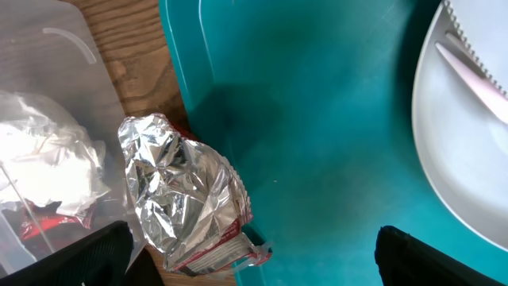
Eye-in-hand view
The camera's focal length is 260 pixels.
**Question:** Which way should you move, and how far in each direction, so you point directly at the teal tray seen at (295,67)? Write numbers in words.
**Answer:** two centimetres to the right; five centimetres up

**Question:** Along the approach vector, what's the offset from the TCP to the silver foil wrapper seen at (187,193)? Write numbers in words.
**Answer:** three centimetres

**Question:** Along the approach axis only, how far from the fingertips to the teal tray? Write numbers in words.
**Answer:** seven centimetres

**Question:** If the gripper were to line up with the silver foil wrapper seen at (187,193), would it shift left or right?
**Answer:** left

